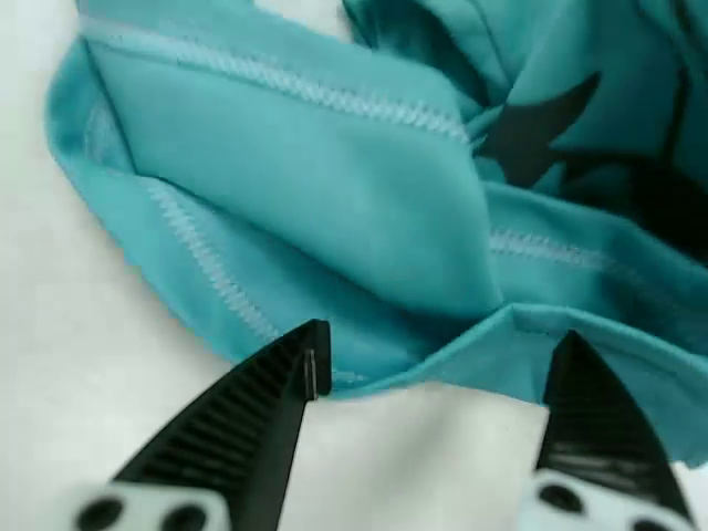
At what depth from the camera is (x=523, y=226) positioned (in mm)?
145

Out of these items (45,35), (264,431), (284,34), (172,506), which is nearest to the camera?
(172,506)

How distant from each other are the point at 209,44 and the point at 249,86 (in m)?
0.015

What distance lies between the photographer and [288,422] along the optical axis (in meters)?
0.105

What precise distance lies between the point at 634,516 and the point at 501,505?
0.401 ft

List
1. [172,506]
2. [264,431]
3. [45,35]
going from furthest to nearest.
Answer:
[45,35] → [264,431] → [172,506]

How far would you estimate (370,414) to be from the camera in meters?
0.176

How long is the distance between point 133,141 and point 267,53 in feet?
0.172

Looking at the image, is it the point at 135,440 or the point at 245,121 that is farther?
the point at 135,440

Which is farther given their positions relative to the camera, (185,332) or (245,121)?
(185,332)

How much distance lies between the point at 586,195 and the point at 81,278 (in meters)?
0.165

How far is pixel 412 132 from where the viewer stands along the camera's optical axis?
12.1cm

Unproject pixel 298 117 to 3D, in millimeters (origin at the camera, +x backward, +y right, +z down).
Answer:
(-128, -14, -37)

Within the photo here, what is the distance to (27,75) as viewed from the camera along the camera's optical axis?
0.159m

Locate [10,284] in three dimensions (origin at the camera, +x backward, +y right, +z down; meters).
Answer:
(-0.172, -0.118, 0.007)

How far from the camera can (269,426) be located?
0.313 ft

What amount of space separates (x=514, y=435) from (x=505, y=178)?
8.9cm

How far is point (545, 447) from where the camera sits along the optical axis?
0.086m

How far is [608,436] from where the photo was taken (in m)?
0.088

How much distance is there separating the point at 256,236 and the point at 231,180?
21 mm

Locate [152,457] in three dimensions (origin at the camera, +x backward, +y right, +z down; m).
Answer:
(-0.084, -0.034, 0.032)

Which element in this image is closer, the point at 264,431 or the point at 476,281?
the point at 264,431

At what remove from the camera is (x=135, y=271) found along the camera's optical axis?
16.9 centimetres
